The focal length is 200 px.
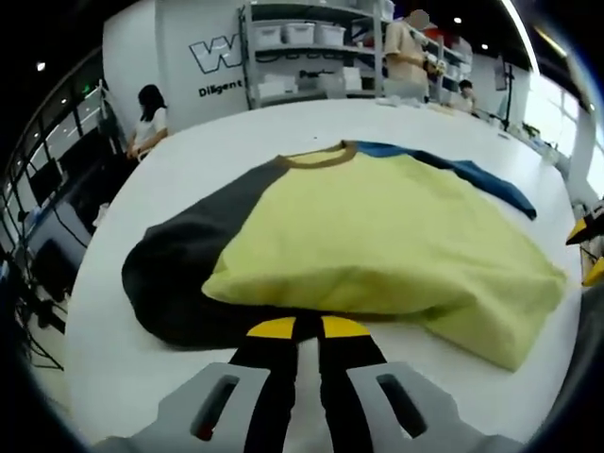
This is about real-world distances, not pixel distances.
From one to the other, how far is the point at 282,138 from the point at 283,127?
0.09 metres

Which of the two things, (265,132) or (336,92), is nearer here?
(265,132)

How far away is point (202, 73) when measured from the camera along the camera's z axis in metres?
1.58

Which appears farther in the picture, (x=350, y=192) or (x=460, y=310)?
(x=350, y=192)

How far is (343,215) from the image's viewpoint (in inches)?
7.81

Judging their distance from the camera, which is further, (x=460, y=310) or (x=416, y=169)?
(x=416, y=169)

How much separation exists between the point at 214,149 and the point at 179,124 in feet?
7.17

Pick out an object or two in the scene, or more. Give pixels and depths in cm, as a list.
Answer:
- dark grey sleeve (179, 275): 13.1 cm
- blue sleeve (472, 170): 24.5 cm
- brown collar (316, 159): 29.5 cm
- white table (189, 170): 33.5 cm

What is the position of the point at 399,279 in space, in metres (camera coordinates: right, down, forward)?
(0.050, 0.029, 0.097)

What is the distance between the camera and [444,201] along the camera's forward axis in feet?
0.68

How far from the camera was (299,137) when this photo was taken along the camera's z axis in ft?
1.31

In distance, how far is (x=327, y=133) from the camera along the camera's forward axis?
0.41 metres

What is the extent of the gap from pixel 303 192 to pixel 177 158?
388mm

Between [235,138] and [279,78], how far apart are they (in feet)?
6.17

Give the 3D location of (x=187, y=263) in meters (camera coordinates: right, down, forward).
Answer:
(-0.093, 0.029, 0.136)

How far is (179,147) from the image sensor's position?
48.9 cm

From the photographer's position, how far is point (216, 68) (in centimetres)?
161.9

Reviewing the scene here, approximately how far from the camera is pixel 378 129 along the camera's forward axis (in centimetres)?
44.1
